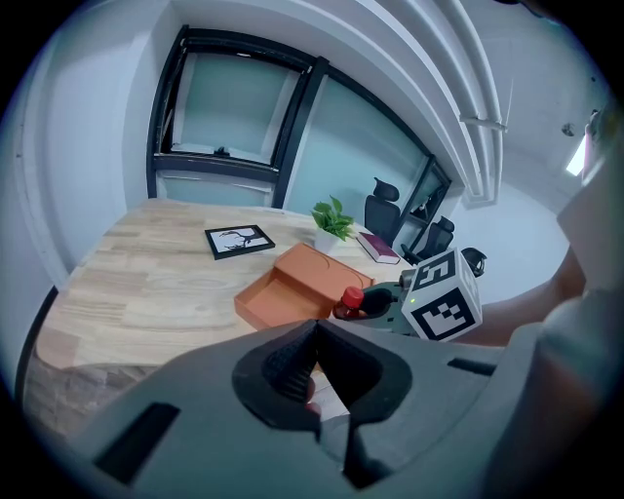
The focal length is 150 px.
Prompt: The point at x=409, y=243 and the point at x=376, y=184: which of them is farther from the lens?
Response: the point at x=409, y=243

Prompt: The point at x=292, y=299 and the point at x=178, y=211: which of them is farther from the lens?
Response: the point at x=178, y=211

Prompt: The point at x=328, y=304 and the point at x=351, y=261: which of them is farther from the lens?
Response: the point at x=351, y=261

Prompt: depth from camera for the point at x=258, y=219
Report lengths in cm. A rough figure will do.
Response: approx. 65 cm

